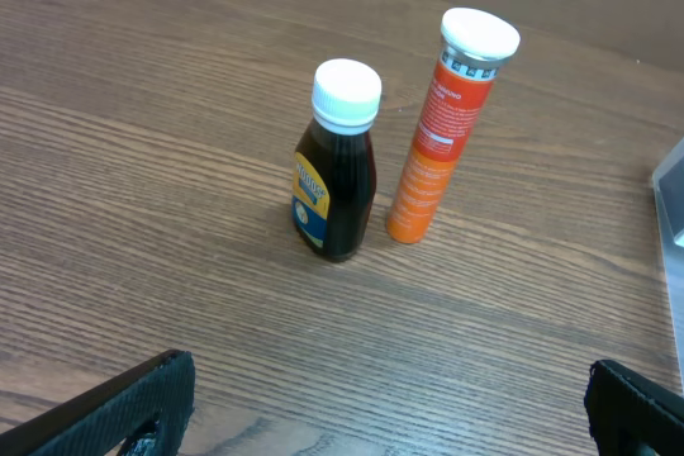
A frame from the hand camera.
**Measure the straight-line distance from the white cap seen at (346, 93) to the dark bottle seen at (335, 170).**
40 mm

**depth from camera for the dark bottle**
199 mm

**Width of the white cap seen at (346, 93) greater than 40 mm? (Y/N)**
N

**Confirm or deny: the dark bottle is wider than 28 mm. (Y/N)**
Y

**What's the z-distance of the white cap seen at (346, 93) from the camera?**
172 mm

